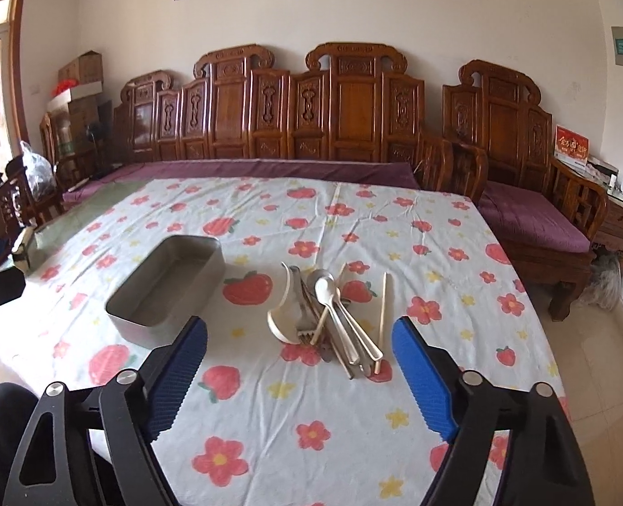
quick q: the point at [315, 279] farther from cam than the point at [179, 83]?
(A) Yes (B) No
(B) No
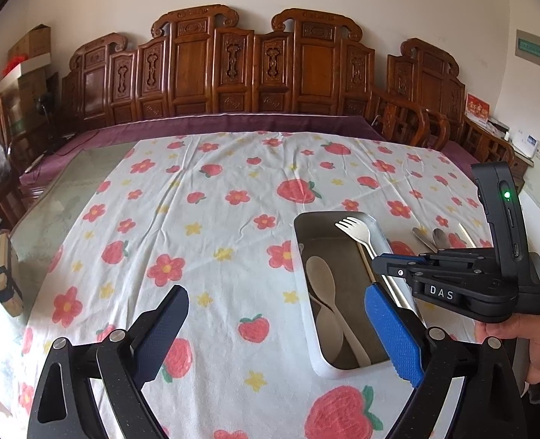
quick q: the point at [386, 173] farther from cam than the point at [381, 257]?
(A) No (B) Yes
(B) Yes
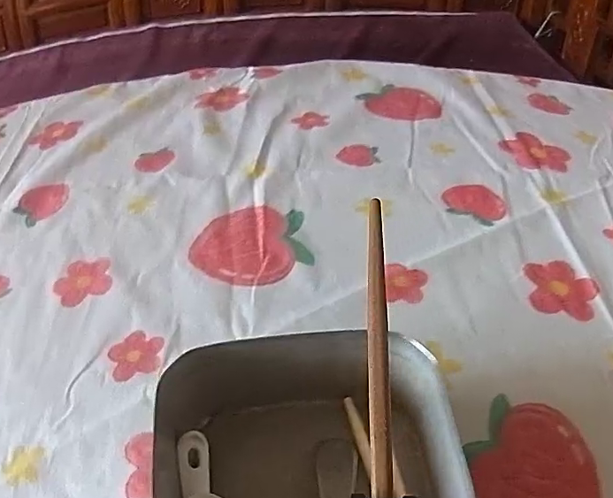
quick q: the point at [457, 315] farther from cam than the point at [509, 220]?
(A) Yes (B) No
(B) No
